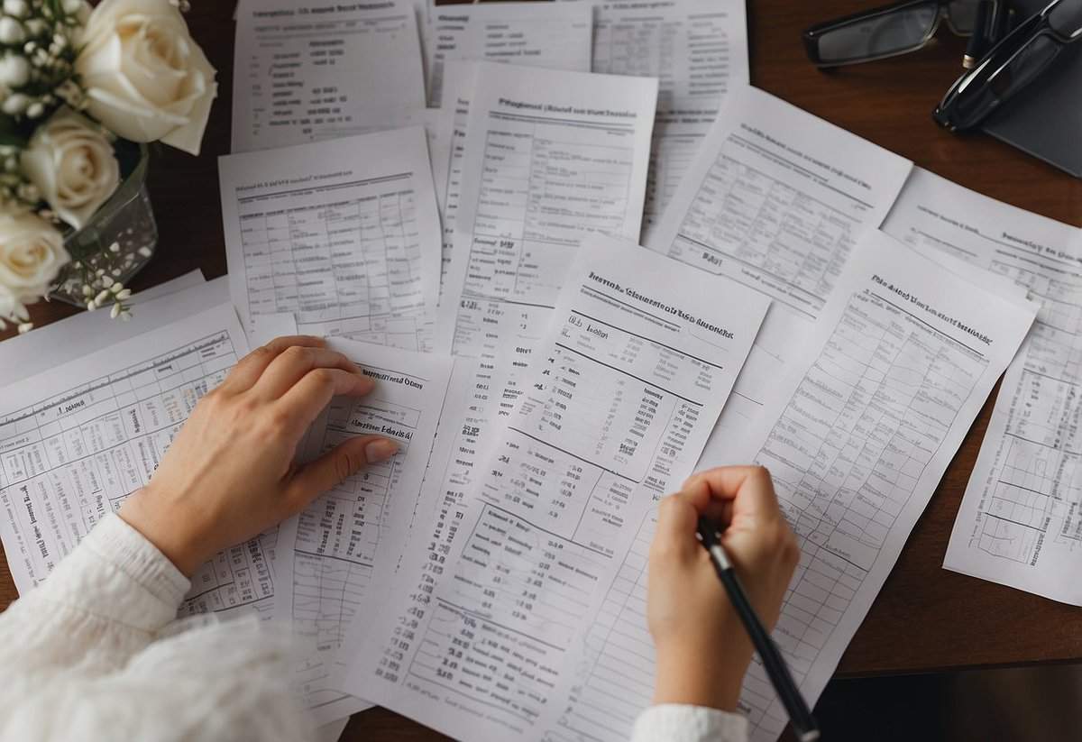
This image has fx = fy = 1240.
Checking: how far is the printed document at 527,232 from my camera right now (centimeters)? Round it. around 80 centimeters
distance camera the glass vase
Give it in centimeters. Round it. around 75 centimeters
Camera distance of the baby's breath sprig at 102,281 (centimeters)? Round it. around 73 centimeters
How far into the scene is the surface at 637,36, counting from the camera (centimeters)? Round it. around 83 centimeters
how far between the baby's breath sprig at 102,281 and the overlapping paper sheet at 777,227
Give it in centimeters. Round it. around 42 centimeters
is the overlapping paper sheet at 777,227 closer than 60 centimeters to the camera no
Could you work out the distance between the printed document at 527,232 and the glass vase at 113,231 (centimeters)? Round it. around 25 centimeters
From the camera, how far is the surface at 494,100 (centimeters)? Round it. around 81 centimeters
